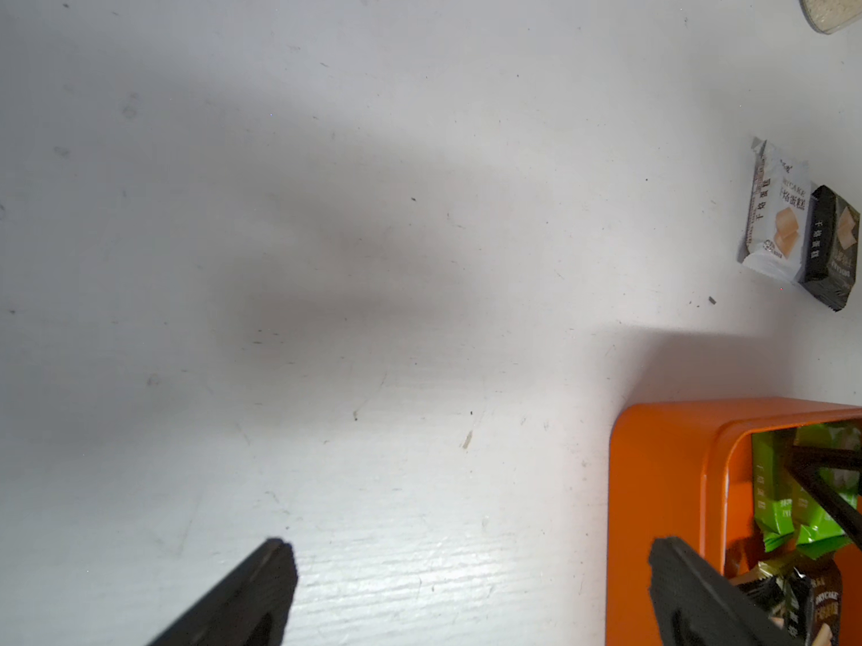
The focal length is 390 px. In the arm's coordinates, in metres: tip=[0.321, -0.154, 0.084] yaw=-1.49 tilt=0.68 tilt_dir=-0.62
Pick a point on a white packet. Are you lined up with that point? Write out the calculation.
White packet: pixel (776, 213)
Going straight down, the gripper lands at: (396, 471)
Offset right in the picture ≈ 0.253 m
Offset up in the picture ≈ 0.131 m
Picture right, in the arm's axes = (cos(yaw), sin(yaw)) = (cos(-1.49), sin(-1.49)) = (0.081, -0.997)
Picture up, in the arm's axes = (-sin(yaw), cos(yaw)) = (0.997, 0.081)
Move = offset right · picture right + offset up · picture up = 0.253 · (0.081, -0.997) + 0.131 · (0.997, 0.081) = (0.151, -0.242) m
Target = tip + move = (0.321, -0.154) + (0.151, -0.242) = (0.472, -0.396) m
Length of the move = √(0.151² + (-0.242)²) = 0.285 m
Lined up (within 0.02 m)? 0.285 ≥ 0.02, so no
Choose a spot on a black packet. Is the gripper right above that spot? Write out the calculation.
Black packet: pixel (831, 244)
Going straight down, the gripper lands at: (396, 471)
Offset right in the picture ≈ 0.326 m
Offset up in the picture ≈ 0.119 m
Picture right, in the arm's axes = (cos(yaw), sin(yaw)) = (cos(-1.49), sin(-1.49)) = (0.081, -0.997)
Picture up, in the arm's axes = (-sin(yaw), cos(yaw)) = (0.997, 0.081)
Move = offset right · picture right + offset up · picture up = 0.326 · (0.081, -0.997) + 0.119 · (0.997, 0.081) = (0.145, -0.315) m
Target = tip + move = (0.321, -0.154) + (0.145, -0.315) = (0.466, -0.469) m
Length of the move = √(0.145² + (-0.315)²) = 0.347 m
Lined up (within 0.02 m)? 0.347 ≥ 0.02, so no
